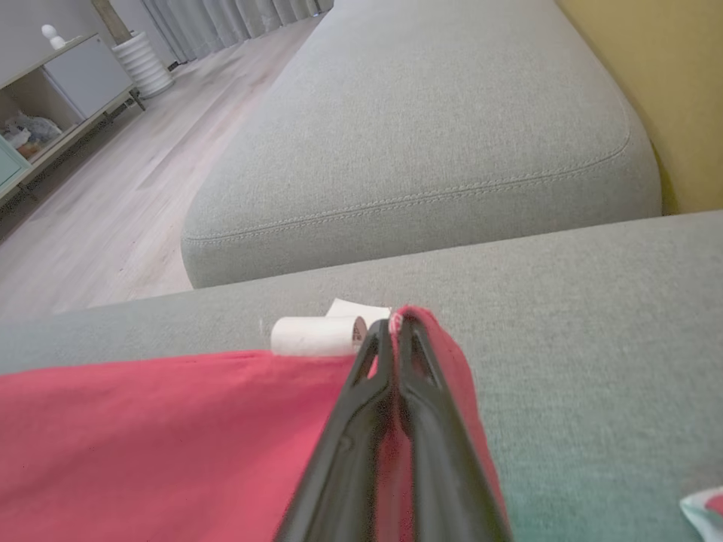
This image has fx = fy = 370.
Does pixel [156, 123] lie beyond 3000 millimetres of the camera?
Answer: No
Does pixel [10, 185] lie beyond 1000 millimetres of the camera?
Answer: Yes
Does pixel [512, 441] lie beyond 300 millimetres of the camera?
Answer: No
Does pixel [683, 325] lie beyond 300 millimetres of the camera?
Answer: No
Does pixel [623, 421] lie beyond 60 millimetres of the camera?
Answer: Yes
